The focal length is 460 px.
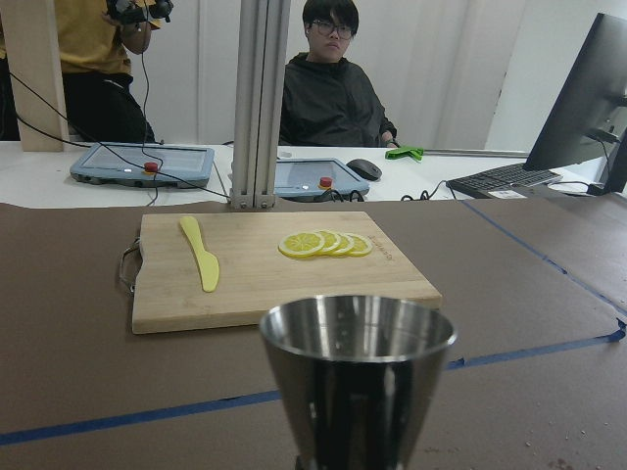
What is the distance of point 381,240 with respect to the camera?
0.629m

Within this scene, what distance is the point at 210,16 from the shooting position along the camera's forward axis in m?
2.286

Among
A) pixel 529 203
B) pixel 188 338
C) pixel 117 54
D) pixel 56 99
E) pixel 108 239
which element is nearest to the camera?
pixel 188 338

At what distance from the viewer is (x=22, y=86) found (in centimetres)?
107.0

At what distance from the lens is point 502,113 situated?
231.5cm

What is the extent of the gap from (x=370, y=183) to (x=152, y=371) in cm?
90.2

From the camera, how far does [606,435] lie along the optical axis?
38.3cm

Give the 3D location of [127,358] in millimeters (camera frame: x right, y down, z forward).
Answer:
(-163, 106, 399)

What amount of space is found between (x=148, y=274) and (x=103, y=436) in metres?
0.191

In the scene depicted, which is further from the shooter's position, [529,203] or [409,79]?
[409,79]

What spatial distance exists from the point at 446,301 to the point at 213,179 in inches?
28.35

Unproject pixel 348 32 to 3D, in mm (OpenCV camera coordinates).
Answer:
(124, -745, 1656)

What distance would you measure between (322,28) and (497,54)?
1.099 m

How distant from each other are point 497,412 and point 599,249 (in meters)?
0.474

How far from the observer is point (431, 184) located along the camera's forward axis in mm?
1252

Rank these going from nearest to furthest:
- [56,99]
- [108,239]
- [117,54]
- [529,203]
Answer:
[108,239]
[529,203]
[56,99]
[117,54]

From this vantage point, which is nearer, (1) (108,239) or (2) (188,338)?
(2) (188,338)

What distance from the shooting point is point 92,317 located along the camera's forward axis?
17.41 inches

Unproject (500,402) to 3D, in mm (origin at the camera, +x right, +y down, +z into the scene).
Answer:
(165, 147, 403)

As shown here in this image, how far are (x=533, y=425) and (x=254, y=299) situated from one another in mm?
279

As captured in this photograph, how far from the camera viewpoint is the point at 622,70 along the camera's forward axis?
3.226ft

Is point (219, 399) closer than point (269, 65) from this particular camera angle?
Yes

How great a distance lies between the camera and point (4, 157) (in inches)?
42.29
